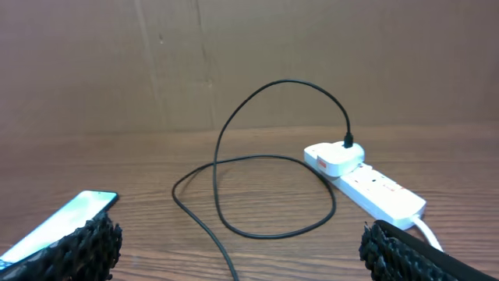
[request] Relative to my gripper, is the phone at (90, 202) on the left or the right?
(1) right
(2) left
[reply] 2
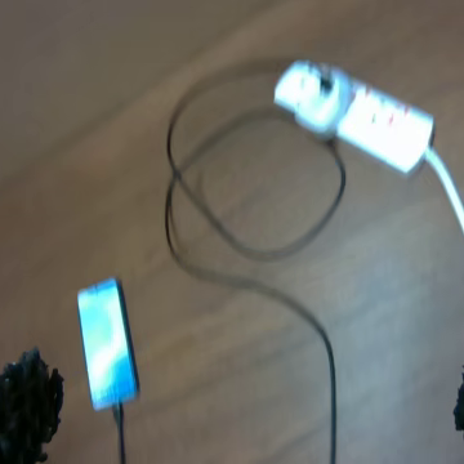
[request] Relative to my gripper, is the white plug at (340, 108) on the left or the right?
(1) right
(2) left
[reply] 1
